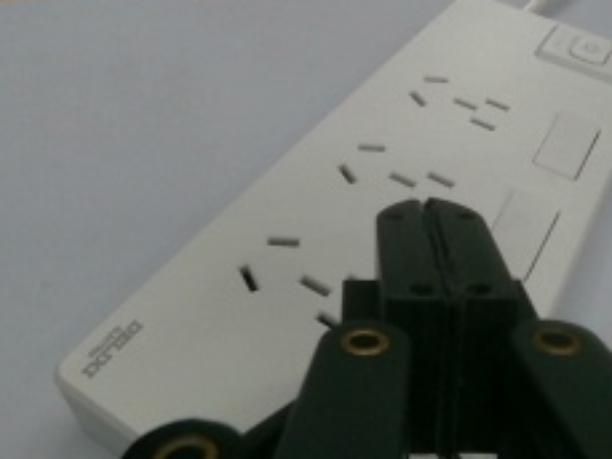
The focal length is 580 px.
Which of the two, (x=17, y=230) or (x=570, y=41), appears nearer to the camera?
(x=17, y=230)

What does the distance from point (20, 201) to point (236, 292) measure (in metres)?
0.094

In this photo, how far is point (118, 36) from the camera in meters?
0.257

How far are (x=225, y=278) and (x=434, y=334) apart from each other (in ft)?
0.243

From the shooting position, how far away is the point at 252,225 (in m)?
0.153

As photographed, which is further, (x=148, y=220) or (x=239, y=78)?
(x=239, y=78)

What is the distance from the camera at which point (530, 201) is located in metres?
0.158

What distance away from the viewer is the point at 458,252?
0.285 feet

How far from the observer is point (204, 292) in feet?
0.457

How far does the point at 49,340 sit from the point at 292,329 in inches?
2.75

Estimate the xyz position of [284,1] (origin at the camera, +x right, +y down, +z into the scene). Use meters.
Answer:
(-0.010, -0.110, 0.279)

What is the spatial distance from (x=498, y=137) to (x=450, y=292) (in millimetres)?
112

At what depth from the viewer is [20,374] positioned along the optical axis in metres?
0.153

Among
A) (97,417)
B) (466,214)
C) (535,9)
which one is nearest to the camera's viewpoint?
(466,214)

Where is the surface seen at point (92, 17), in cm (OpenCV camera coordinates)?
(-9.5, -9.5, 26.7)

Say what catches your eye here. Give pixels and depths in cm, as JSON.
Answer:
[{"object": "power strip", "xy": [386, 188], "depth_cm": 16.2}]

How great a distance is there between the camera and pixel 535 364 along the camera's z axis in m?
0.066

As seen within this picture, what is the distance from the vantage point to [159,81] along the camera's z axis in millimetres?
235
